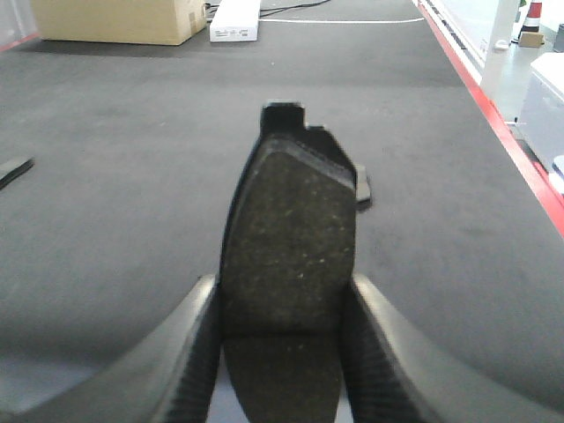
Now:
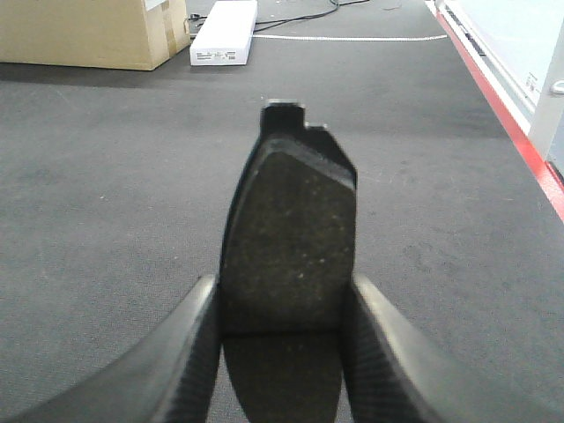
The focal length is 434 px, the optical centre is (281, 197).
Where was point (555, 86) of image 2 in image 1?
[497, 44]
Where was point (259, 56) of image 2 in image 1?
[266, 35]
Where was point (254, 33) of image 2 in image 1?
[260, 18]
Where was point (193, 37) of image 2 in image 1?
[209, 21]
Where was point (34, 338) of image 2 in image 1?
[138, 193]
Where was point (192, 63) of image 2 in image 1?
[211, 39]
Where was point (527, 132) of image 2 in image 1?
[479, 83]
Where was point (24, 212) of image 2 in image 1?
[106, 133]
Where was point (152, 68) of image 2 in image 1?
[178, 43]
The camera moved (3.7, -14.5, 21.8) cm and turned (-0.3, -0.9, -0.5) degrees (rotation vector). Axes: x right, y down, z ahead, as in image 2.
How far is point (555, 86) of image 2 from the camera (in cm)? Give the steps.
Same point in image 1: (497, 44)
Lens distortion: small
With the camera's turn undone = (497, 44) rotated by (0.3, 0.9, 0.5) degrees = (507, 42)
Disparity in x = 507 - 555 = -48 px
Pixels from centre = 507 - 281 = 226 px
Depth = (focal length * move right - pixels from centre * move ahead) / disparity = (434 * 3.7 - 226 * 21.8) / (-48) = (1605.8 - 4926.8) / (-48) = -3321 / (-48) = 69.2 cm
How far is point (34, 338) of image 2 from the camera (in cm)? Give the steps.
Same point in image 1: (138, 193)
Lens distortion: small
With the camera's turn undone = (138, 193) rotated by (0.3, 0.9, 0.5) degrees = (146, 190)
Disparity in y = 190 - 338 = -148 px
Pixels from centre = 190 - 197 = -7 px
Depth = (focal length * move down - pixels from centre * move ahead) / disparity = (434 * (-14.5) - (-7) * 21.8) / (-148) = (-6293 - (-152.6)) / (-148) = -6140.4 / (-148) = 41.5 cm
